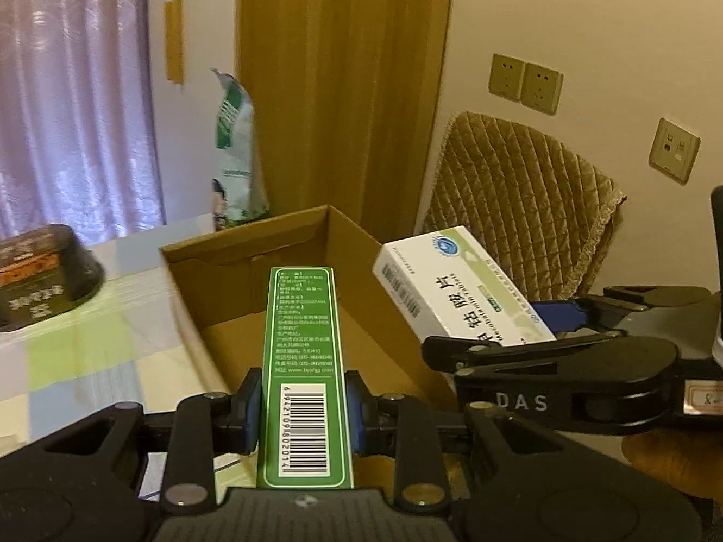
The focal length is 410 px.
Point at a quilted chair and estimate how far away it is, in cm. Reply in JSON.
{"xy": [527, 215], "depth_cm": 68.7}
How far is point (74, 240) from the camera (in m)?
0.496
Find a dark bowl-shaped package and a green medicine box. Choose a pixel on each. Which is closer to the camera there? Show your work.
Dark bowl-shaped package: pixel (38, 276), depth ≈ 45.1 cm
Green medicine box: pixel (301, 336), depth ≈ 15.4 cm
Comparison: 15.4 < 45.1
Closer to the camera: green medicine box
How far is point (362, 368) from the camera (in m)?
0.451
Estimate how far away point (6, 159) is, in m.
1.075
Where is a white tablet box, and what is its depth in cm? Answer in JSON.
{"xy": [457, 287], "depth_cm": 22.1}
